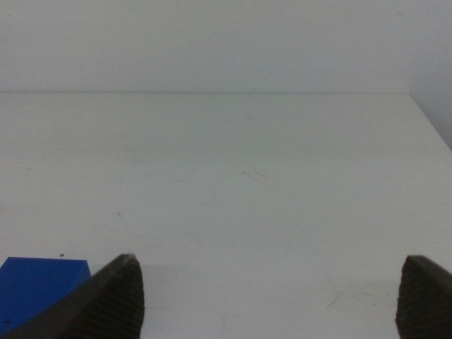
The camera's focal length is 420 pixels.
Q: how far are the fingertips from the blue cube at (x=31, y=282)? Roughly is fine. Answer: 0.19 metres
